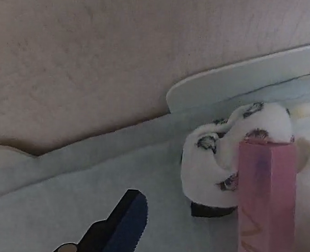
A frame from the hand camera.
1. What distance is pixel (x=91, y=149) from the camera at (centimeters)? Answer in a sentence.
Pixel (x=91, y=149) has a depth from the camera of 15.5 centimeters.
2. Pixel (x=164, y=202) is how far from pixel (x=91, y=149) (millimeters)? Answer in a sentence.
The real-world distance between pixel (x=91, y=149) and pixel (x=164, y=202) is approximately 49 millimeters.
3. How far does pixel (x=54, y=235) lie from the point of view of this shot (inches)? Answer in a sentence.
From the viewpoint of this photo, pixel (x=54, y=235) is 6.0 inches away.
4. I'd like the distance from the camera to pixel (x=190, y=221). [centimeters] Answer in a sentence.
In this image, the depth of pixel (x=190, y=221) is roughly 14.0 centimeters.
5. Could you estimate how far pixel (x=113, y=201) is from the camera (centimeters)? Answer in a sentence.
The camera sees pixel (x=113, y=201) at a depth of 15.2 centimeters.
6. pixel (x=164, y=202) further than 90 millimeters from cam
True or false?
True.
